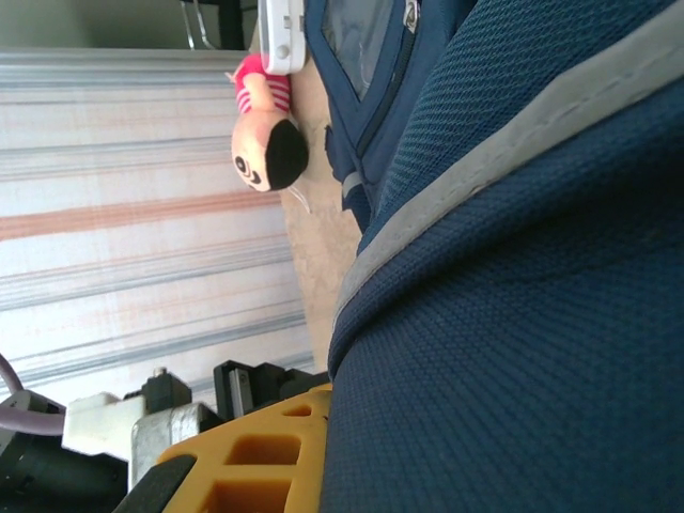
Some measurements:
distance from the surface at [40, 125] to the surface at [297, 343] is roughly 52.3 cm
The camera is separated from the surface at [310, 359] by 71.5 cm.
The distance between the lens and the surface at [108, 211] is 65.0 cm.
Taking depth into account, the surface at [177, 206] and the surface at [133, 309] are 17.7 cm apart.
As the crow flies, the surface at [310, 359] to the surface at [108, 211] is 40.4 cm.
